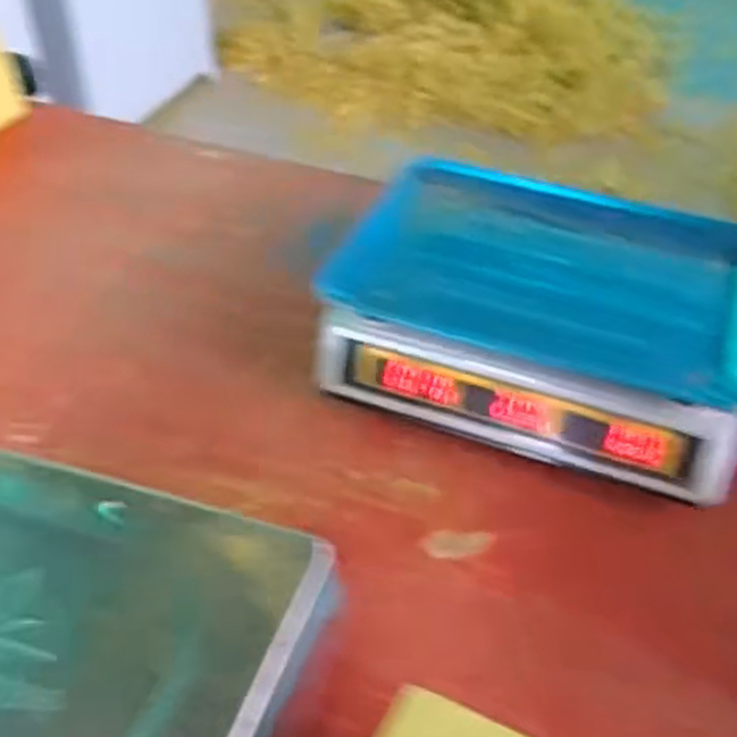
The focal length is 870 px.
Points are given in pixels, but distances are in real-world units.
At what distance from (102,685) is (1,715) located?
0.05m

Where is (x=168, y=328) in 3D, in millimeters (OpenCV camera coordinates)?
(-185, -37, 808)

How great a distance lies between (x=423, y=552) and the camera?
61.7cm

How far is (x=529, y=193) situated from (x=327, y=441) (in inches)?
11.48

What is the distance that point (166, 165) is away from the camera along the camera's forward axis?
1.02m

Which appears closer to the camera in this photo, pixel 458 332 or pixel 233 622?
pixel 233 622

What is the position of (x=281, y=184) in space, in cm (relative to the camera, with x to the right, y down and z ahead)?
(-10.0, -21.0, 100.0)

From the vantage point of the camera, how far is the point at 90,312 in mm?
833

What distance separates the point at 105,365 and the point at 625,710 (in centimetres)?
50.6

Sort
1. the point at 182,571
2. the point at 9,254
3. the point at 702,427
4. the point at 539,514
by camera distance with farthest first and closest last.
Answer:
the point at 9,254 → the point at 539,514 → the point at 702,427 → the point at 182,571

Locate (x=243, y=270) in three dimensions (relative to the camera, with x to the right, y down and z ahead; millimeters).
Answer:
(-125, -98, 877)

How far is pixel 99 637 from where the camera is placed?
452mm

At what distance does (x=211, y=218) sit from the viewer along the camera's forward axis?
3.122ft

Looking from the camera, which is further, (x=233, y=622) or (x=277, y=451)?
(x=277, y=451)

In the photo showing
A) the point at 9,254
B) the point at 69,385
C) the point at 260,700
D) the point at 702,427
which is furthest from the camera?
the point at 9,254

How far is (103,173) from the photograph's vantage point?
3.275 ft

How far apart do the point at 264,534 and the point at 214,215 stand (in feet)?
1.76

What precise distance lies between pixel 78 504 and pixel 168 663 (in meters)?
0.13

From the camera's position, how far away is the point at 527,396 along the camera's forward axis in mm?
649

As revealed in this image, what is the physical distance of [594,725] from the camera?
53.1 cm

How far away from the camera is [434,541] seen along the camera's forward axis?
0.62 meters

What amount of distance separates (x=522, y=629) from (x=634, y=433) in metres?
0.16

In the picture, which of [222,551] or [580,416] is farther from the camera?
[580,416]
